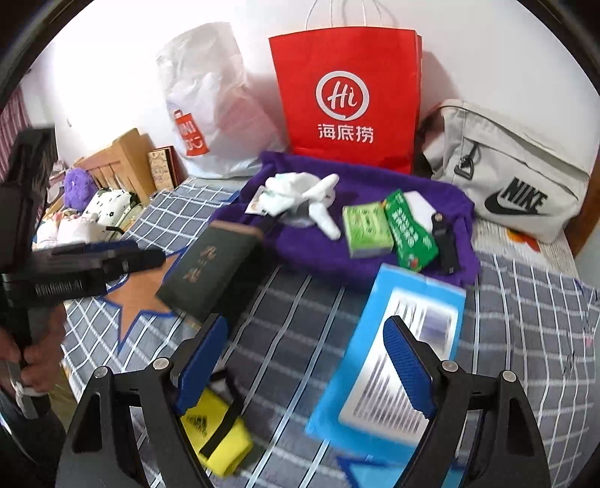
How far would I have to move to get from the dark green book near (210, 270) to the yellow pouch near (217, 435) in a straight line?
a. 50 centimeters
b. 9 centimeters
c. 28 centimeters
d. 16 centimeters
d. 16 centimeters
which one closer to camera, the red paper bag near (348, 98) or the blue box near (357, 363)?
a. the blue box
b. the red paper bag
a. the blue box
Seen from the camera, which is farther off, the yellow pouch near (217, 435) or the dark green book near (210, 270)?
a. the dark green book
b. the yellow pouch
a. the dark green book
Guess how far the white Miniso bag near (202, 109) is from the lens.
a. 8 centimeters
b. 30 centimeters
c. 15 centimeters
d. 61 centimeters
b. 30 centimeters
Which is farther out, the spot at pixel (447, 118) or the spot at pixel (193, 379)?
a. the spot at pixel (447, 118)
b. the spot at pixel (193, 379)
a. the spot at pixel (447, 118)
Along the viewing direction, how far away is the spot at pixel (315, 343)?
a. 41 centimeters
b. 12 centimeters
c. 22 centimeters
c. 22 centimeters
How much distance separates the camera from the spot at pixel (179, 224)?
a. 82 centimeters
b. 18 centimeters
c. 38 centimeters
c. 38 centimeters
